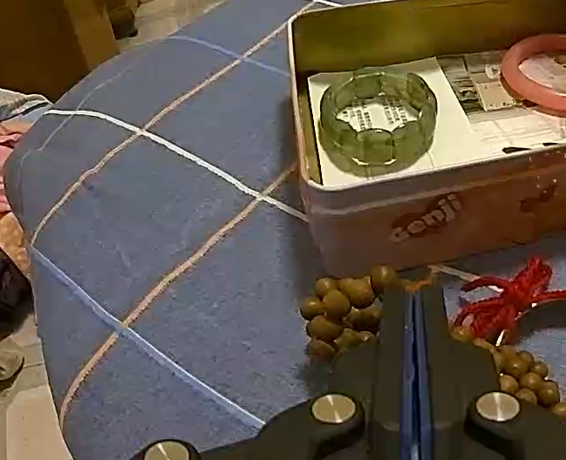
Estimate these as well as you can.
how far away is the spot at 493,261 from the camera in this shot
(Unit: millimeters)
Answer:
202 millimeters
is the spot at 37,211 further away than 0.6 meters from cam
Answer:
no
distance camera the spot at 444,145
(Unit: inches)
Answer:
10.0 inches
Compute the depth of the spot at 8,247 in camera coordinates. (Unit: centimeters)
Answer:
94.4 centimeters
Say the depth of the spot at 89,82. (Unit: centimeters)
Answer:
39.9 centimeters
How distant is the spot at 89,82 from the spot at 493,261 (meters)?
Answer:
0.336 meters
